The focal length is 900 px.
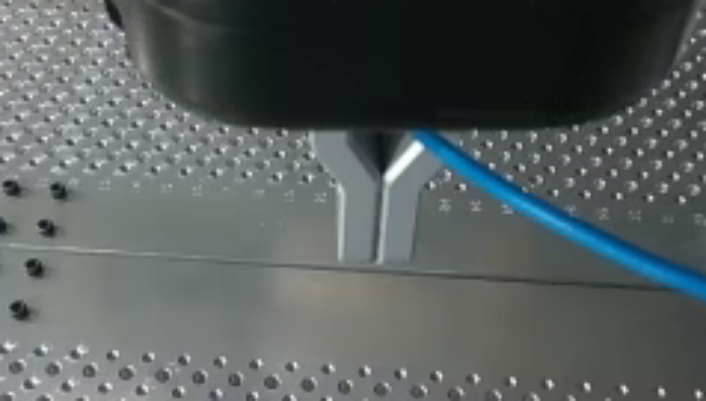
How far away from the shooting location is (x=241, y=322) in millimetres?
514

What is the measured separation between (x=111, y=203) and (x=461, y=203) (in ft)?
0.731

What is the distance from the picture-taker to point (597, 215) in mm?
581

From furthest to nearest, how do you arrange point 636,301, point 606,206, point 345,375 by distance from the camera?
point 606,206
point 636,301
point 345,375

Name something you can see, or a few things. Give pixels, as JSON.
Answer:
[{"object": "cable", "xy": [621, 250]}]

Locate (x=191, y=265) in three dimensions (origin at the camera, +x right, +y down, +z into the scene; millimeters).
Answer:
(-97, 39, 536)

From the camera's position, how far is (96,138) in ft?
1.969

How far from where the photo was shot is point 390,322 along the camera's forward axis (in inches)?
20.47

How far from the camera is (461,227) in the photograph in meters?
0.567

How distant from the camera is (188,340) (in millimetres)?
504

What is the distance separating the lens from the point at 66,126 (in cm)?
60.6

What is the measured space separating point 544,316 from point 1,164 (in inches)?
14.01

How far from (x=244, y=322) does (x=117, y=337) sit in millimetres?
72

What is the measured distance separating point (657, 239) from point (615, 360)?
9.7cm

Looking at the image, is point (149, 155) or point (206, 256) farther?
point (149, 155)

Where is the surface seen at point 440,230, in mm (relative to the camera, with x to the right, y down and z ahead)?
(54, 19, 565)

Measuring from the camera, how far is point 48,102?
0.619 meters

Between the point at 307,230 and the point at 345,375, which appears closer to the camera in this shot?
the point at 345,375
